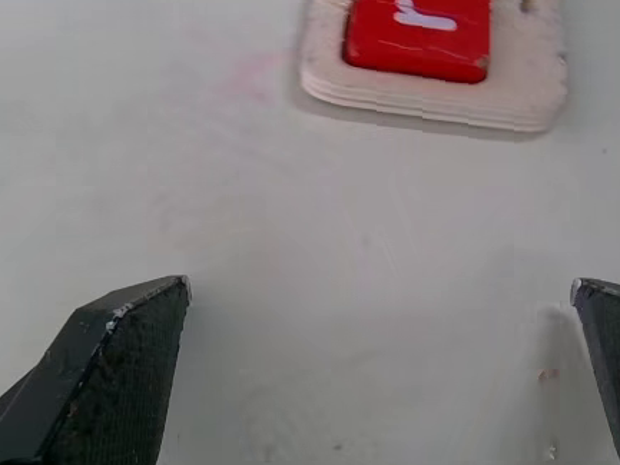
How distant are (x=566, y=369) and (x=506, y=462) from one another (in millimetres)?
20

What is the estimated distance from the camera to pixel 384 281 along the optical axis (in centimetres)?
10.8

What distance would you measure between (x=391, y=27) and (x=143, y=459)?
9.9 centimetres

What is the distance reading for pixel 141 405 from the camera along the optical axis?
80 millimetres

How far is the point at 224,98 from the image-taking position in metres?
0.130

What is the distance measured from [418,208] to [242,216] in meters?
0.036

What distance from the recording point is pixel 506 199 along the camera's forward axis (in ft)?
0.384

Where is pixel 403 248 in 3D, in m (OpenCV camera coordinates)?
(0.018, 0.003, 0.111)

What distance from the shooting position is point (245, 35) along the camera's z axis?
13.9cm

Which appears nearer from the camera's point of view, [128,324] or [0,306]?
[128,324]

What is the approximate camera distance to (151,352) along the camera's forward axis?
8.6 cm

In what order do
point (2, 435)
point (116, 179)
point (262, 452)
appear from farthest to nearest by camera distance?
point (116, 179) → point (262, 452) → point (2, 435)

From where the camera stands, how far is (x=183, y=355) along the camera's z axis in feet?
0.332

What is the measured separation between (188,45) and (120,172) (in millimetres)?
39

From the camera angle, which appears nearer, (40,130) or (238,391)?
(238,391)

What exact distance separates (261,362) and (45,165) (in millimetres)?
62

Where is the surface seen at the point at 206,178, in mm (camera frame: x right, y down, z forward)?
(-21, -11, 118)

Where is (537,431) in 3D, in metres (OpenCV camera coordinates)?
(0.039, 0.035, 0.095)

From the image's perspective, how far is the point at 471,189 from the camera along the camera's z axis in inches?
4.66

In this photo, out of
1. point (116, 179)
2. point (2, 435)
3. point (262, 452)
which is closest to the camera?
point (2, 435)

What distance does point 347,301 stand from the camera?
4.16 inches

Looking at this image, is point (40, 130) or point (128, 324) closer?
point (128, 324)
